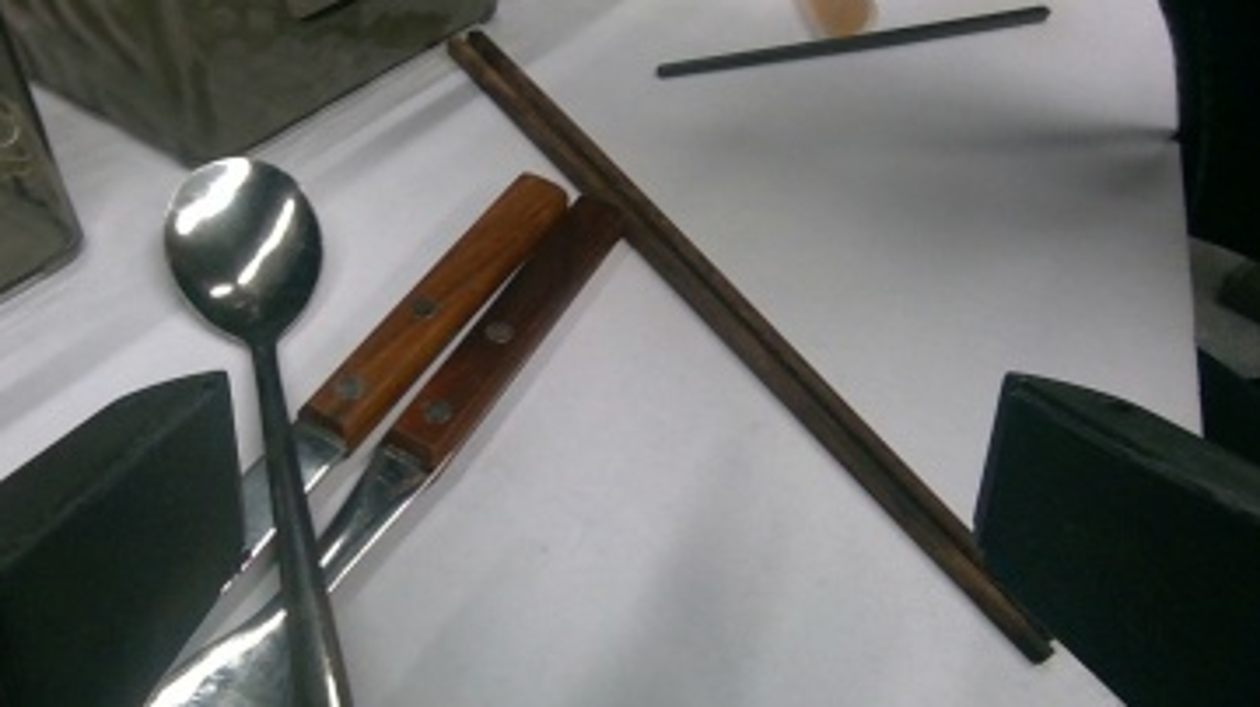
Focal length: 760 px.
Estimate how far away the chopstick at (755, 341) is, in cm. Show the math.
Real size ~ 24.3 cm
Endpoints: (467, 40), (1048, 647)
Apparent size = sqrt((1048 - 467)**2 + (647 - 40)**2) = 840 px
Depth = focal length * real size / apparent size = 760 * 24.3 / 840 = 22.0 cm
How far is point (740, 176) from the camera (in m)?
0.25
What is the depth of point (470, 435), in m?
0.16
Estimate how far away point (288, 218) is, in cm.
18.5
